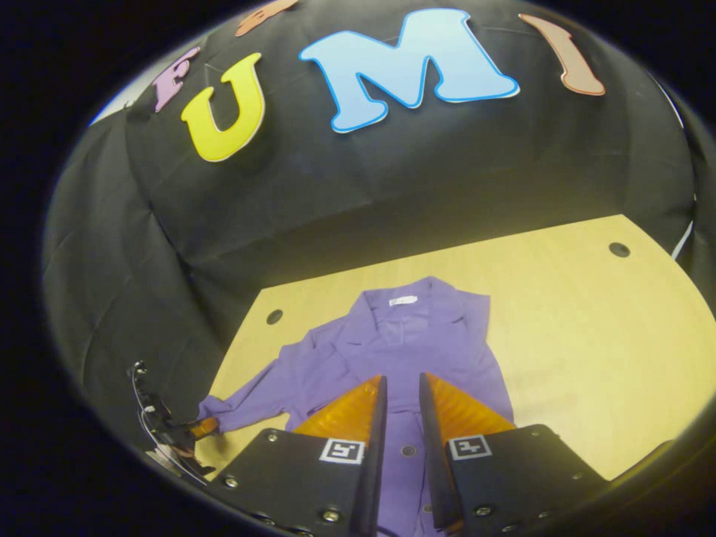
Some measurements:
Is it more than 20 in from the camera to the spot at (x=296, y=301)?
Yep.

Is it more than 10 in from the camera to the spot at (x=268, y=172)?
Yep.

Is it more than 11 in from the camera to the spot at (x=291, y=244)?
Yep.

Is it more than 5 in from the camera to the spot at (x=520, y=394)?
Yep.

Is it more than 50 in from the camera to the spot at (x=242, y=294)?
Nope.

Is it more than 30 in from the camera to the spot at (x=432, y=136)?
Nope.

